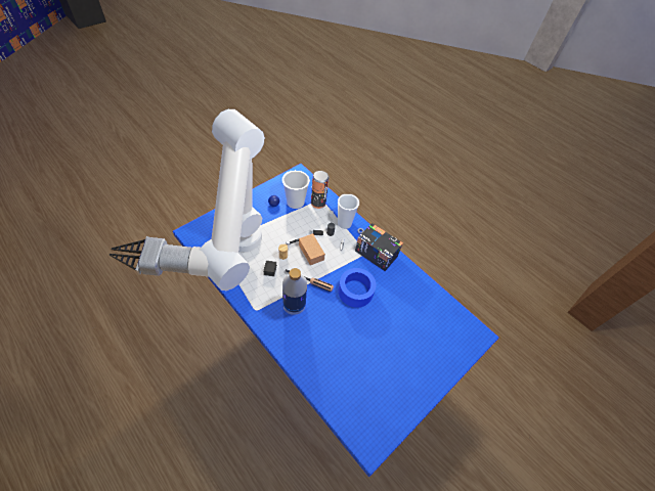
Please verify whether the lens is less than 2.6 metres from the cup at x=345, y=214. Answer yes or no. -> yes
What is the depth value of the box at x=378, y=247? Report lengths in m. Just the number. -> 1.20
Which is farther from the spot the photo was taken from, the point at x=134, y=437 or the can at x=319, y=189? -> point at x=134, y=437
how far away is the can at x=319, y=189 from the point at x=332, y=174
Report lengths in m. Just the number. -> 1.17
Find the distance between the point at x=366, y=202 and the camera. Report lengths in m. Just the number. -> 2.32
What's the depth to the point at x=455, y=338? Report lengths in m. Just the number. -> 1.13
